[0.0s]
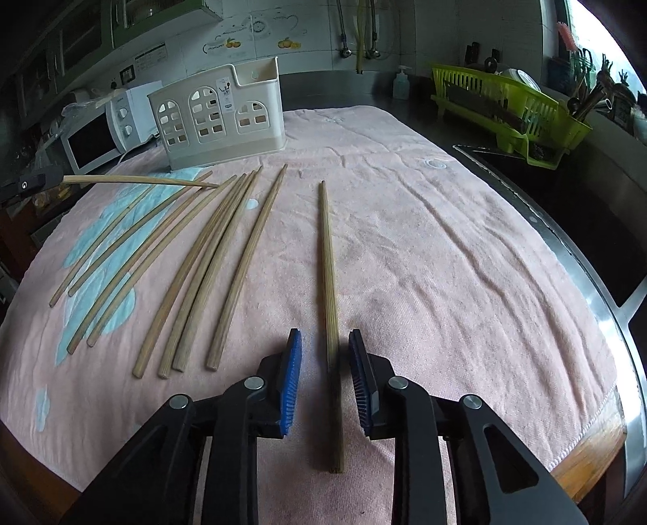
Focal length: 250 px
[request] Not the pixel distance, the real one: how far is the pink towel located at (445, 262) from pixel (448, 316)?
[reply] About 0.044 m.
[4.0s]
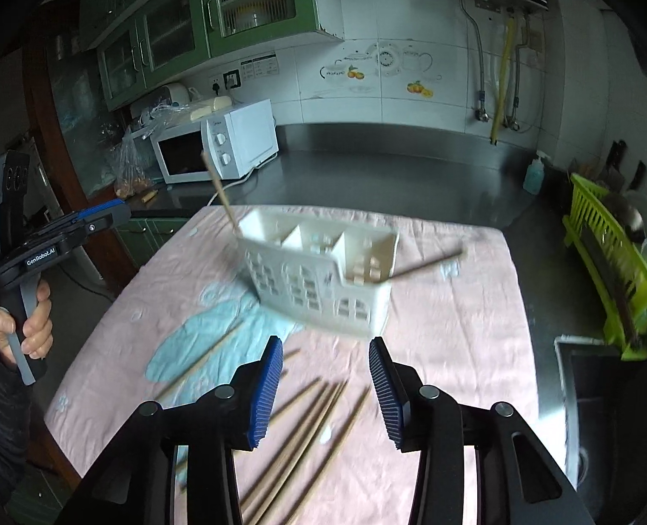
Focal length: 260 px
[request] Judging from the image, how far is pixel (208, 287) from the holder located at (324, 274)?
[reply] About 0.274 m.
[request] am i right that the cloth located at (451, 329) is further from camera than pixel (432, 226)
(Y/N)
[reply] N.
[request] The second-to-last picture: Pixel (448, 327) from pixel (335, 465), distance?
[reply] About 0.095 m.
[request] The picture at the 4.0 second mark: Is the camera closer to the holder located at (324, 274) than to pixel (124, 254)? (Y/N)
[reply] Y.
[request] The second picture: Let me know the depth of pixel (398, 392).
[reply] About 0.076 m.
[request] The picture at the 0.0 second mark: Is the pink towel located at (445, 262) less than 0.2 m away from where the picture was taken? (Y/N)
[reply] Y.
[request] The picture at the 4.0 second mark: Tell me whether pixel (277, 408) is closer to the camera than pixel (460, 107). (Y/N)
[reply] Y.
